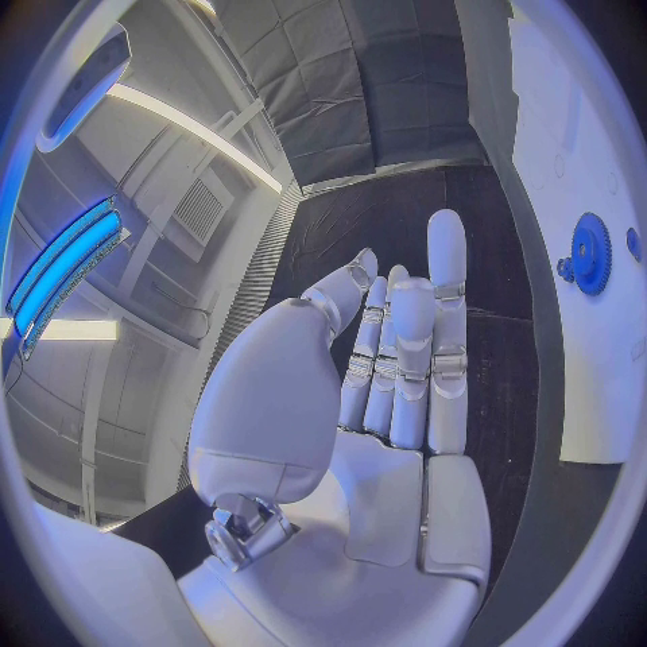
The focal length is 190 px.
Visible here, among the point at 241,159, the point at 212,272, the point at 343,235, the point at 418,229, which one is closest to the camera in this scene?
the point at 418,229

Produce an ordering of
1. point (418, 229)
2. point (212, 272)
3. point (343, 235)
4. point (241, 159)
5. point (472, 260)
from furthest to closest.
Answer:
point (212, 272)
point (241, 159)
point (343, 235)
point (418, 229)
point (472, 260)

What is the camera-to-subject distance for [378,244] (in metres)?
0.825

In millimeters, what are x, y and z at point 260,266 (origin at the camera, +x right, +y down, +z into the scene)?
(-488, -352, 1280)

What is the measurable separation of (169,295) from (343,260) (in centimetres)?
176.3

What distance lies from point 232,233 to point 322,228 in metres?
1.352

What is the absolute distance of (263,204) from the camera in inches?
69.39

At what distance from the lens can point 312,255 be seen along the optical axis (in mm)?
1030

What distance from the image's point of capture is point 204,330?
56.85 inches

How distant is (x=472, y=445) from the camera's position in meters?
0.430

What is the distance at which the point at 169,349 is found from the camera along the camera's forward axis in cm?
143.9

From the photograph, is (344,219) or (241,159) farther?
(241,159)

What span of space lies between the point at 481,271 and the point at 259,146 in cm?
277.9

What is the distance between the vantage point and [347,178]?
1113mm

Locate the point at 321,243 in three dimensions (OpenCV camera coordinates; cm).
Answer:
(-3.0, -38.1, 101.9)

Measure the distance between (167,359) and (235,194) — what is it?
1.656 metres

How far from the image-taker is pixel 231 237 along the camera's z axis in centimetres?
180.4

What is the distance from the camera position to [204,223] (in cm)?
155.3

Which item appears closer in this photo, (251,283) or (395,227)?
(395,227)

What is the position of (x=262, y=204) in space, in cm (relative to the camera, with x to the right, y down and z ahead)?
(-71.7, -108.2, 179.4)

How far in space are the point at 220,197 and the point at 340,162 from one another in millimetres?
1476

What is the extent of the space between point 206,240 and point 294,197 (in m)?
1.047

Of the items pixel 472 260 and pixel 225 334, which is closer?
pixel 472 260
